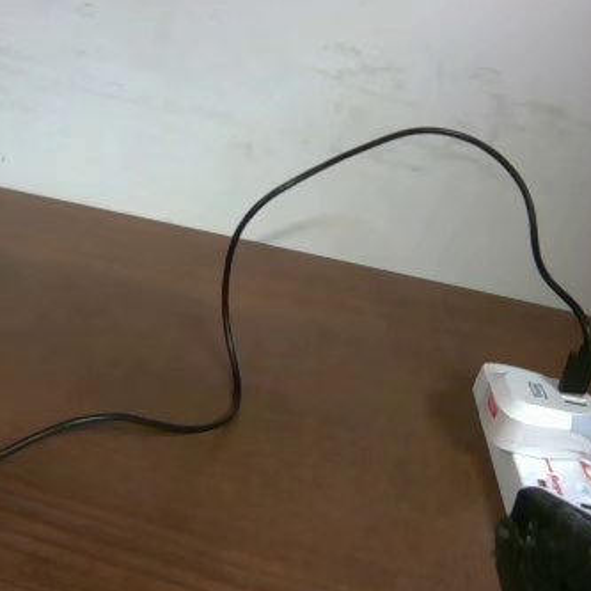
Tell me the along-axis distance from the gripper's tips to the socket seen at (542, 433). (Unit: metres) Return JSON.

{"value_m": 0.208}

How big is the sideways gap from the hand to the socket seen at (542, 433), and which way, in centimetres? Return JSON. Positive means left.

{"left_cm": -18.2}

